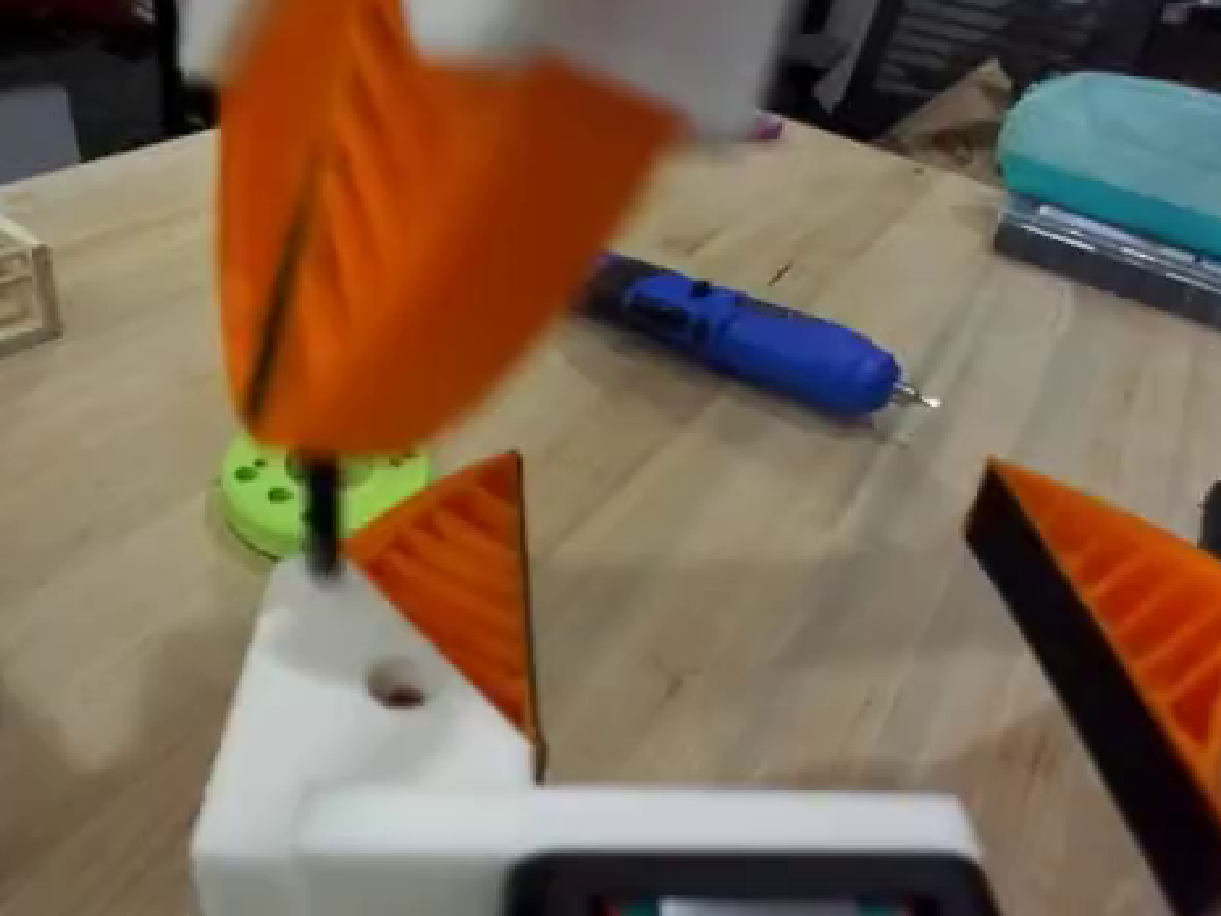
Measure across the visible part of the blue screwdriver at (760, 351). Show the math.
Physical size ~ 4.3 cm
Edge pixels: (749, 381), (777, 307)
Apparent size = sqrt((777 - 749)**2 + (381 - 307)**2) = 79 px
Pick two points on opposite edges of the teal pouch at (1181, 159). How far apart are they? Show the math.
Physical size ~ 12.1 cm
Edge pixels: (1157, 237), (1202, 94)
Apparent size = sqrt((1202 - 1157)**2 + (237 - 94)**2) = 150 px
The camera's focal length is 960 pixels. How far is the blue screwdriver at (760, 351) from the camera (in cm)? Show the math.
Depth = focal length * physical size / apparent size = 960 * 4.3 / 79 = 52.3 cm
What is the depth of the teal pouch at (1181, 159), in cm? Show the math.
Depth = focal length * physical size / apparent size = 960 * 12.1 / 150 = 77.4 cm
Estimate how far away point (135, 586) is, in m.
0.36
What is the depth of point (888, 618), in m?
0.41
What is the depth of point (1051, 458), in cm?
52.7
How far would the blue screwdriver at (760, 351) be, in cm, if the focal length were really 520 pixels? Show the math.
Depth = focal length * physical size / apparent size = 520 * 4.3 / 79 = 28.3 cm
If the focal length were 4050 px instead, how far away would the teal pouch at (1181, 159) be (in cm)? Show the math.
Depth = focal length * physical size / apparent size = 4050 * 12.1 / 150 = 326.7 cm
